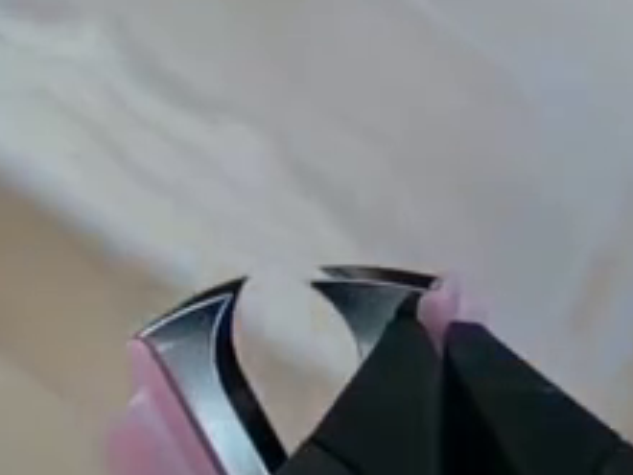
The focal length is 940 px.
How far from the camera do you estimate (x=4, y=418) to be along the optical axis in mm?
266

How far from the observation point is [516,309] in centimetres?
31.7

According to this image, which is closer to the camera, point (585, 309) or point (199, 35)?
point (199, 35)

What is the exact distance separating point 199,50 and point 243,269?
2.71 inches

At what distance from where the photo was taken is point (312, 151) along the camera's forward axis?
298 millimetres

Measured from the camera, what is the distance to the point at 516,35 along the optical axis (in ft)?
1.063

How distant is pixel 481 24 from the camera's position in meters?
0.320

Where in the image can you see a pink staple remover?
(191, 384)

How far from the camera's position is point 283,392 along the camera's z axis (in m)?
0.290

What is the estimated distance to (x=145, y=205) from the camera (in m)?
0.282

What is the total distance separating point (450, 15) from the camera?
0.317 m

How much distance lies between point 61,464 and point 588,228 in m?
0.191

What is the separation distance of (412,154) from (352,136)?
0.022m

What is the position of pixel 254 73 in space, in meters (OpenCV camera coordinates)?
(-0.019, -0.052, 0.294)

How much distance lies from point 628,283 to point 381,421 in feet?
0.900

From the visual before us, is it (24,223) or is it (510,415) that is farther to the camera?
(24,223)

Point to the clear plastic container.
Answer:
(300,38)

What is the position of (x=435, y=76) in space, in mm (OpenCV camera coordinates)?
(41, -55, 313)

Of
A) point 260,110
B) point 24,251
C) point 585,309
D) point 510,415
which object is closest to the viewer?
point 510,415
